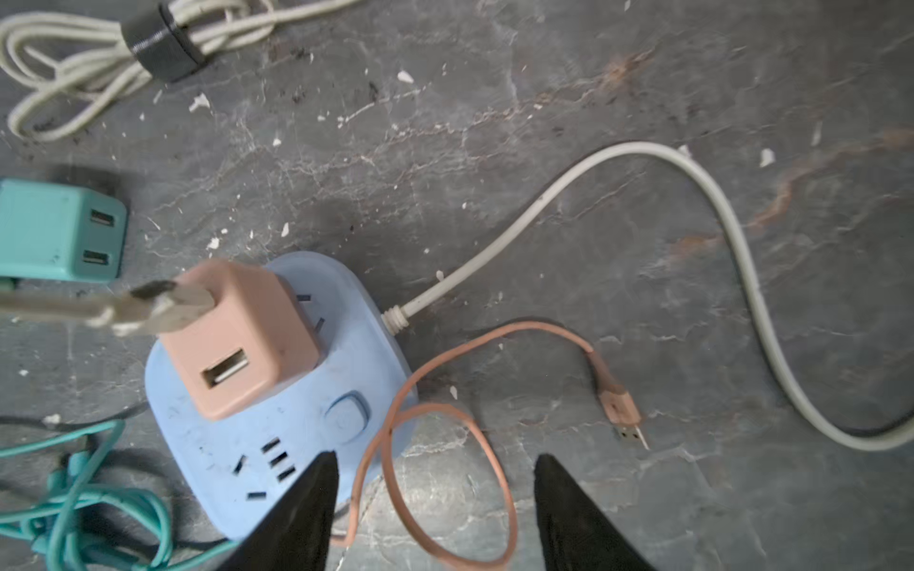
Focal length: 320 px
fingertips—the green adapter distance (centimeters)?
18.9 cm
